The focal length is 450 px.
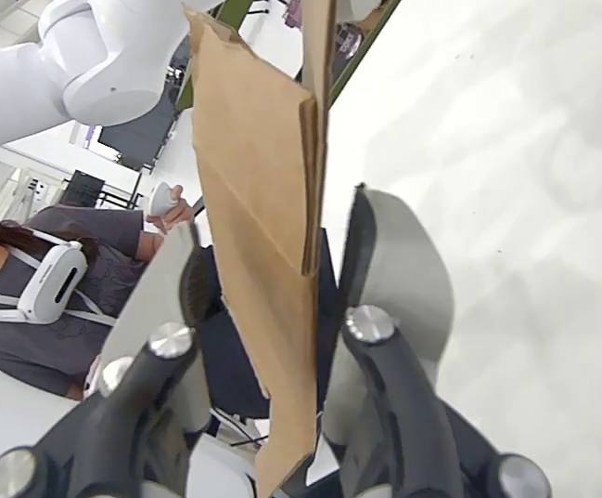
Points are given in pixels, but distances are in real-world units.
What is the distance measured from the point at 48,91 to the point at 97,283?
60.8 centimetres

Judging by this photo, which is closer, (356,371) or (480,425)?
(356,371)

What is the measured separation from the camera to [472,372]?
31.1 centimetres

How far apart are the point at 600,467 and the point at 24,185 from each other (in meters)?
5.753

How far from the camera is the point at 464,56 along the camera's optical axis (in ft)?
1.393

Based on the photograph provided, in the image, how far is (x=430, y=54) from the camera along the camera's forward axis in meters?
0.480

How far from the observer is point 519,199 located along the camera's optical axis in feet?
1.040

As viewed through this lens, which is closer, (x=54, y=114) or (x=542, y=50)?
(x=542, y=50)

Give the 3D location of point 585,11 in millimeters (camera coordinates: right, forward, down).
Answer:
(205, 307, -171)

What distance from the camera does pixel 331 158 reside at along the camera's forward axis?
0.651m

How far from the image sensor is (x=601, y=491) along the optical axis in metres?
0.217

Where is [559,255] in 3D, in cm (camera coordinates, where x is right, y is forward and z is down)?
(15.9, 27.7, 0.4)

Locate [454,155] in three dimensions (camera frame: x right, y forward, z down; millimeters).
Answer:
(134, 395, -83)

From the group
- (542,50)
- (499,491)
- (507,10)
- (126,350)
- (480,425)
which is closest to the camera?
(499,491)

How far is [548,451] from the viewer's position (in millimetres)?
248

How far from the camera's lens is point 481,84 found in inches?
15.30

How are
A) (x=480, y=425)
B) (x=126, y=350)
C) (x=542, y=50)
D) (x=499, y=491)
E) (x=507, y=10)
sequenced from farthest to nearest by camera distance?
(x=507, y=10) > (x=542, y=50) > (x=480, y=425) > (x=126, y=350) > (x=499, y=491)

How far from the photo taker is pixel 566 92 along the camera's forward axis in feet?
1.001

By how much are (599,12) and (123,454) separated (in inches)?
15.03

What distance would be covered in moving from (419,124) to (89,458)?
45.4 centimetres

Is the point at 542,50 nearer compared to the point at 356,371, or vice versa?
the point at 356,371

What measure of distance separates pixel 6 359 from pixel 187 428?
97.5cm

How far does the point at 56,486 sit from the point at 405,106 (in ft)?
1.626
